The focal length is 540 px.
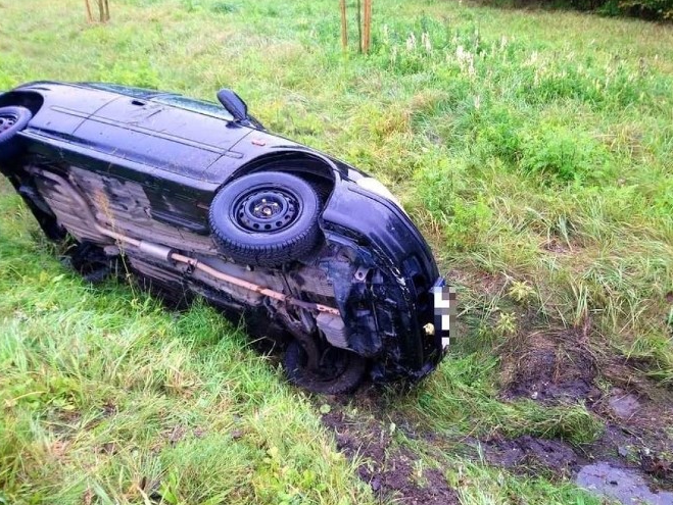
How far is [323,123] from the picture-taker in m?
5.84

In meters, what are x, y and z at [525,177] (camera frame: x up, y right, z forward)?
(0.67, 1.67, 4.62)

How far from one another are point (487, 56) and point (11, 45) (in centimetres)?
748

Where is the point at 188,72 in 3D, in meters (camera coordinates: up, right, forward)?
(2.45, -2.01, 7.46)

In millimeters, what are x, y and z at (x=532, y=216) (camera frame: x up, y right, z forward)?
(293, 1605, 4274)

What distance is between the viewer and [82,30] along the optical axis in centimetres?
994

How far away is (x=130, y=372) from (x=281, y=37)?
24.1 ft

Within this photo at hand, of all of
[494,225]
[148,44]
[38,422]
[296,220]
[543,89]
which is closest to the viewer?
[38,422]

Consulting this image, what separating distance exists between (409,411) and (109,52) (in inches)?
306

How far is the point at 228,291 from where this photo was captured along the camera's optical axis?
3.43 meters

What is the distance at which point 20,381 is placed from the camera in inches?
95.9

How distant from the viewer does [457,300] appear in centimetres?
390

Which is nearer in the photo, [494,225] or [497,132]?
[494,225]

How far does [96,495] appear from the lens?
1960mm

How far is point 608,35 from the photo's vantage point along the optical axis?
9058mm

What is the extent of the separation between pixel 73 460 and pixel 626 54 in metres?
8.48

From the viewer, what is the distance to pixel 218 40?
880cm

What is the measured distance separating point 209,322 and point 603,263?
2803 mm

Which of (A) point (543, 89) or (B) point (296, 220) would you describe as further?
(A) point (543, 89)

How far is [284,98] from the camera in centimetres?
645

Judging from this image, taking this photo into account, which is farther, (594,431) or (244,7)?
(244,7)

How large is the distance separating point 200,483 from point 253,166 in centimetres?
178

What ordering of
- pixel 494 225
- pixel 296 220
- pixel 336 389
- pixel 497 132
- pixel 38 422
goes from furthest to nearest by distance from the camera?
pixel 497 132, pixel 494 225, pixel 336 389, pixel 296 220, pixel 38 422
